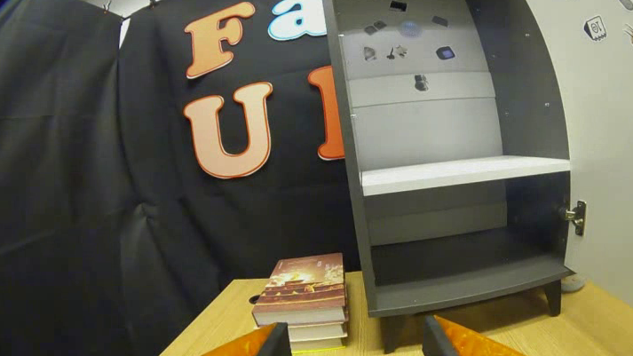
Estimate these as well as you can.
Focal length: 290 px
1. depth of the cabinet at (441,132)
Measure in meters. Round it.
0.61 m
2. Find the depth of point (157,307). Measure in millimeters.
765 mm
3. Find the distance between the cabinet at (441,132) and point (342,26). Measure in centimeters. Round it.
40 cm
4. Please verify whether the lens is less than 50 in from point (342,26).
yes
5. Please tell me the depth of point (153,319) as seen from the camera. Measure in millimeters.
728 mm
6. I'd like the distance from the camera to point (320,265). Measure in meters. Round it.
0.63 m
